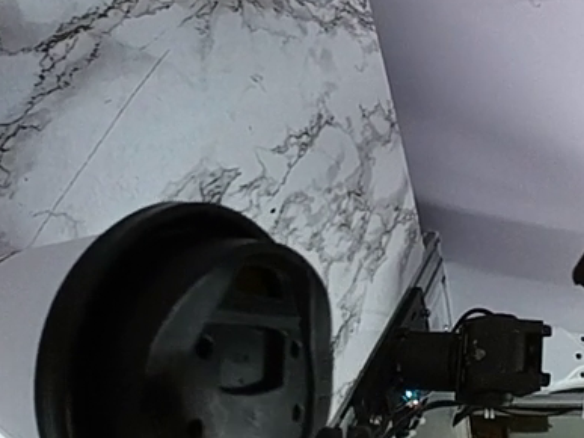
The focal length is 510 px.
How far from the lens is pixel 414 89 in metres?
0.597

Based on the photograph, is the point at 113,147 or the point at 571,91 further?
the point at 571,91

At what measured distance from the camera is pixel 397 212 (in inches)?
21.12

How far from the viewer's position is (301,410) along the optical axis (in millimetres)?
122

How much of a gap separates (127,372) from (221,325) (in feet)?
0.074

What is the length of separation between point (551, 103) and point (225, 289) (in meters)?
0.548

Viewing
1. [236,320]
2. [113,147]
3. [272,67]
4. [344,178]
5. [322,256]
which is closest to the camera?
[236,320]

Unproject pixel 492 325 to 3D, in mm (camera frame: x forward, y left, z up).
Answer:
(438, -183, -100)

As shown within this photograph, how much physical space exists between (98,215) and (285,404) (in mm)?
140

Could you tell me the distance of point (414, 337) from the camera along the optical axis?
0.493 metres

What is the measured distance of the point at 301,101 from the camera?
1.248ft

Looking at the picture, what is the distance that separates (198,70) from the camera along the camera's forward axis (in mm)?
282

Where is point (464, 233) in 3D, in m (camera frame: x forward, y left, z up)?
(0.645, -0.226, -0.021)

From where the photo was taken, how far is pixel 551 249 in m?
0.597

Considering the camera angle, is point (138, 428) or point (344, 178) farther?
point (344, 178)

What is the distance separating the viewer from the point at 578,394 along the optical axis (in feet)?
2.088

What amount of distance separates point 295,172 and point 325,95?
87 mm

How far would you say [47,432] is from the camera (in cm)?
7.9

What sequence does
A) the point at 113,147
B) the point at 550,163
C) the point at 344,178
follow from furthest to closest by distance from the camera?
the point at 550,163
the point at 344,178
the point at 113,147

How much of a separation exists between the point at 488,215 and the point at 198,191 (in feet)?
1.492

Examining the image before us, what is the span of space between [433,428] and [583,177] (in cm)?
37.2

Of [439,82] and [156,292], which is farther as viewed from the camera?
[439,82]

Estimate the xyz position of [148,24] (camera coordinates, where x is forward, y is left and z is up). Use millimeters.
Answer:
(248, 77, 100)
